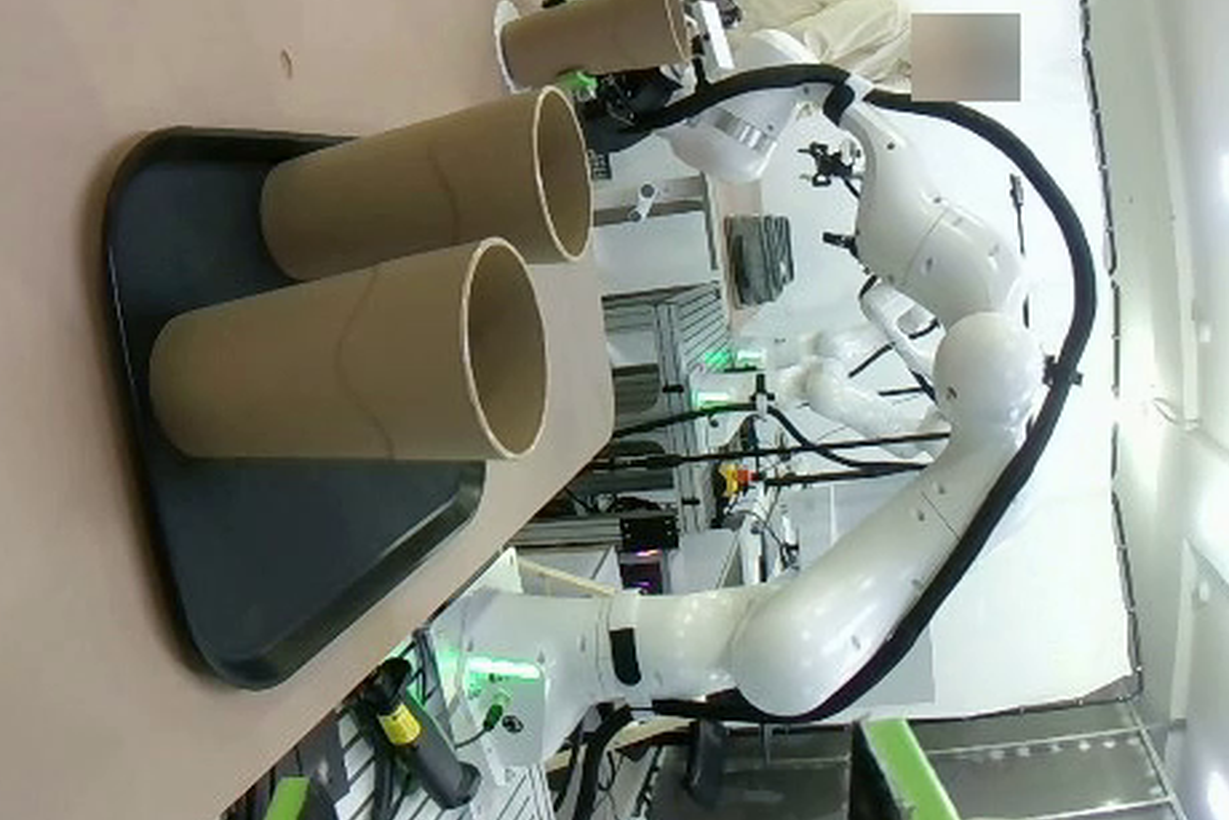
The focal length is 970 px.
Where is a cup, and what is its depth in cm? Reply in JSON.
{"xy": [402, 359], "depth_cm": 33.8}
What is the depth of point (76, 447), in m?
0.348
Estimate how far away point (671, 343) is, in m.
2.462
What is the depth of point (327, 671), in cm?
51.7
